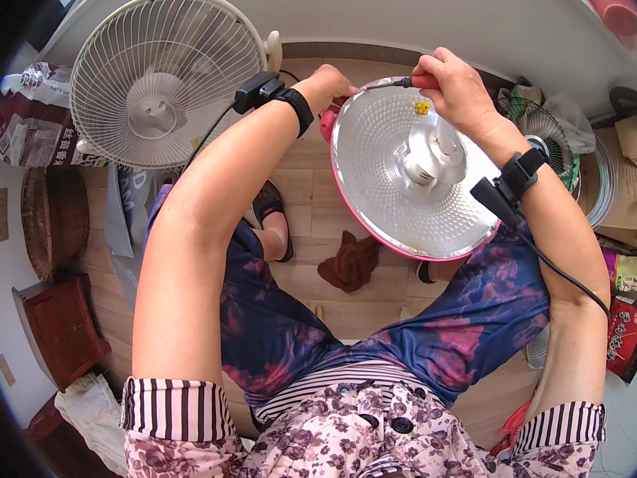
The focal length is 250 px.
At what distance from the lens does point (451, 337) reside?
0.320m

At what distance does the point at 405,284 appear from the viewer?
723mm

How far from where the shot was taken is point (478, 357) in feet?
0.867

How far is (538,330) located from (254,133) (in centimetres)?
42.2

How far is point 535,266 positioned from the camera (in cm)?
21.3

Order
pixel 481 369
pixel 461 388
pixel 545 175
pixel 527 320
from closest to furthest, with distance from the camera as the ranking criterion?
pixel 545 175 < pixel 527 320 < pixel 481 369 < pixel 461 388

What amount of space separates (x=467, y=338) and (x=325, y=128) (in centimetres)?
39.6

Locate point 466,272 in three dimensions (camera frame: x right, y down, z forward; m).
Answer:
(0.244, 0.056, 0.353)

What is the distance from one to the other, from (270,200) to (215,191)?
48.2 centimetres

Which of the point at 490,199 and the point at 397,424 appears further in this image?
the point at 490,199

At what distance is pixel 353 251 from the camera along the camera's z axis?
662 millimetres

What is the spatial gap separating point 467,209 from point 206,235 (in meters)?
0.424

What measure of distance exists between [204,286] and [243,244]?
16.1 centimetres

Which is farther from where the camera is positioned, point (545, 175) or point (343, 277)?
point (343, 277)

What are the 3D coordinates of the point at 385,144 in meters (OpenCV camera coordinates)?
(0.120, -0.175, 0.417)

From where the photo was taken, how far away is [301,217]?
711 mm

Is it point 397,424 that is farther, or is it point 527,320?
point 527,320

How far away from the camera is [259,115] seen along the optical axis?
22.3cm

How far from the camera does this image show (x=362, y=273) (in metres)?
0.682

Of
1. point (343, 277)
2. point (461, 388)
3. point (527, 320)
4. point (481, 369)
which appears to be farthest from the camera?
point (343, 277)

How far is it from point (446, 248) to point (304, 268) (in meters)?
0.454

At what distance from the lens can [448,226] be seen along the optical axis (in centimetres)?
38.8

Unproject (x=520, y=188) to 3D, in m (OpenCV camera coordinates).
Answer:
(0.210, -0.053, 0.188)
